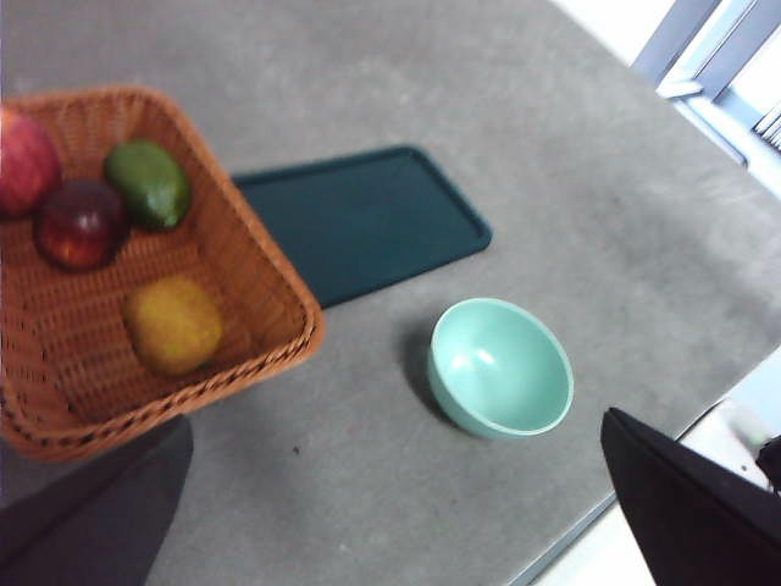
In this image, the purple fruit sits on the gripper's left.
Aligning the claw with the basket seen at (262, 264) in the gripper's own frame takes 0.103 metres left and 0.052 metres down.
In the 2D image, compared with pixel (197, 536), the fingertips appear higher.
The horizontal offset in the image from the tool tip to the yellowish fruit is 0.149 metres left.
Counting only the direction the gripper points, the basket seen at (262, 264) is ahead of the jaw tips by 0.288 metres.
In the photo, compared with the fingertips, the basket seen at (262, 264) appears higher.
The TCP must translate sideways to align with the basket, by 0.103 metres left.
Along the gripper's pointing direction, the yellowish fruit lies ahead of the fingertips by 0.225 metres.
